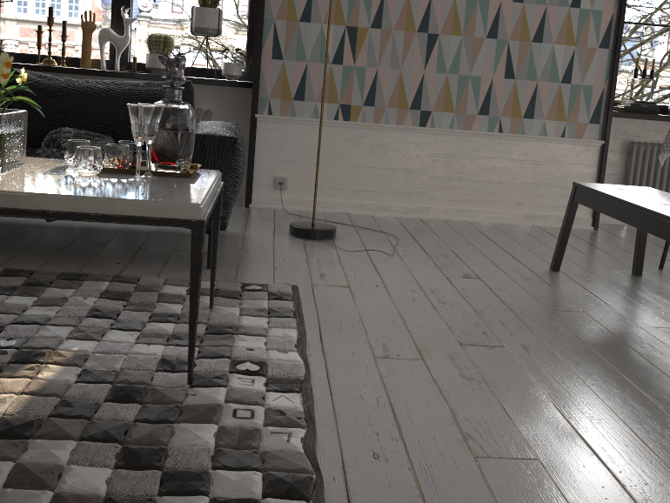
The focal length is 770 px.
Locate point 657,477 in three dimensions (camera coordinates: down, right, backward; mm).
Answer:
(521, 749, -1841)

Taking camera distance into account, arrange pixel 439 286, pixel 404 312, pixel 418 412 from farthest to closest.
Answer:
1. pixel 439 286
2. pixel 404 312
3. pixel 418 412

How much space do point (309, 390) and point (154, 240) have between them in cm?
190

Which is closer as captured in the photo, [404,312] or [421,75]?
[404,312]

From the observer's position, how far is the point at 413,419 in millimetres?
2039

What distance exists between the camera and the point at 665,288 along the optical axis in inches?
145

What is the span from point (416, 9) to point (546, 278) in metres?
2.05

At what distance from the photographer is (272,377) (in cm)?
218

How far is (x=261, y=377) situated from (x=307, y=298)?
0.88 meters

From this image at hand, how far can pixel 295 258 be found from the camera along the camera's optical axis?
3.67 metres

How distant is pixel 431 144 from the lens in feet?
16.3

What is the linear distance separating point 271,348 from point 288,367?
0.58 ft

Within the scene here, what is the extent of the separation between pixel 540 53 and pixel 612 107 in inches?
23.3

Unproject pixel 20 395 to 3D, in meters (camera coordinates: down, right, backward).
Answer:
(0.35, -0.77, -1.93)

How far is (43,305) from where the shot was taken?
2653mm

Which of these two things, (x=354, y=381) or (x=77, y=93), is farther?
(x=77, y=93)

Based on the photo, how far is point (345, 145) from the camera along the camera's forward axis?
16.1 feet

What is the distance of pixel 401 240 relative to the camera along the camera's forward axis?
4289 millimetres

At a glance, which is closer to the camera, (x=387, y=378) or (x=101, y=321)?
(x=387, y=378)

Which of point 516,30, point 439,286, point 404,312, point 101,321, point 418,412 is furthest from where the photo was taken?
point 516,30

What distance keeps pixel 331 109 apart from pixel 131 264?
2.00 metres

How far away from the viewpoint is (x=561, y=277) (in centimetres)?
373

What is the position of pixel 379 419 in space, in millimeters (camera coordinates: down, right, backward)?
(427, 115, -2024)
